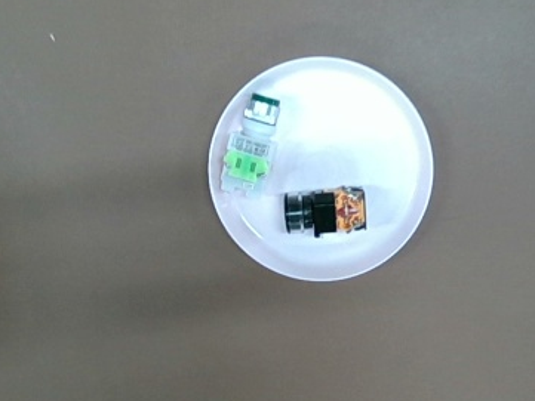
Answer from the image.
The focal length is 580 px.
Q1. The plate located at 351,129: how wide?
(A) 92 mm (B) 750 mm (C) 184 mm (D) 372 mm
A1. (C)

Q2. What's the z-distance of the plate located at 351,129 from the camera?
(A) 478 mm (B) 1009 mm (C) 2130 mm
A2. (A)

